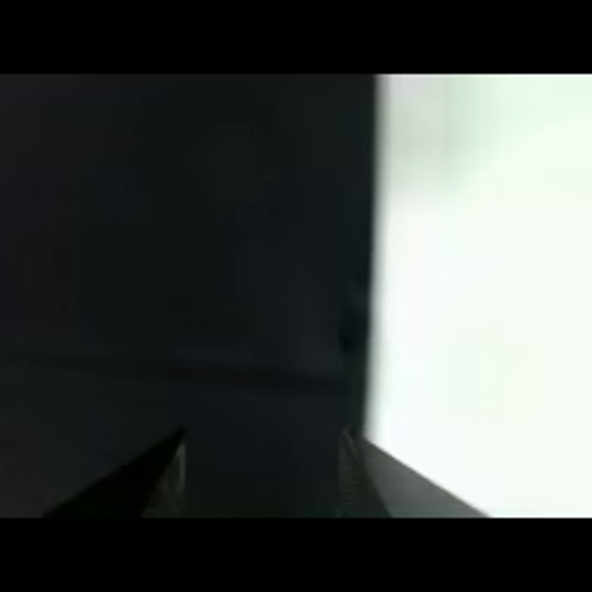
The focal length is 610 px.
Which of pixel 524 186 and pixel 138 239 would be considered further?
pixel 138 239

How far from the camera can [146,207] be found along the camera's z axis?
0.237m

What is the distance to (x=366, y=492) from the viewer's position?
0.530 feet

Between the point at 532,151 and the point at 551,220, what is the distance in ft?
0.070

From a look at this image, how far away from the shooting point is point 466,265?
197mm

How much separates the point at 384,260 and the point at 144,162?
0.097 meters

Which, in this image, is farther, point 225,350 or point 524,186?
point 225,350

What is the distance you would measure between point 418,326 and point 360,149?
2.54 inches

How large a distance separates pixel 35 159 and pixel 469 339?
18.4 centimetres

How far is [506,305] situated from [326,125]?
0.082 meters

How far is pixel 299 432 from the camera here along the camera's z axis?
0.837 ft

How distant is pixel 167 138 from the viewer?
22.1 cm

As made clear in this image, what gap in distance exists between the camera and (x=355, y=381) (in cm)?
23.4

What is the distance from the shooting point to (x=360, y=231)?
0.206 m

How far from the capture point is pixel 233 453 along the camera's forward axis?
0.277 m

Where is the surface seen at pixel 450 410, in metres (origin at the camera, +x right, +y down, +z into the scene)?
(0.072, 0.030, 0.225)

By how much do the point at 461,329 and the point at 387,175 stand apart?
5.8 centimetres

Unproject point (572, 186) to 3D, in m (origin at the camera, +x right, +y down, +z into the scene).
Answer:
(0.090, -0.041, 0.174)

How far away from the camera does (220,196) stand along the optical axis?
8.74 inches

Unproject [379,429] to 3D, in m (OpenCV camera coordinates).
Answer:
(0.049, 0.040, 0.241)
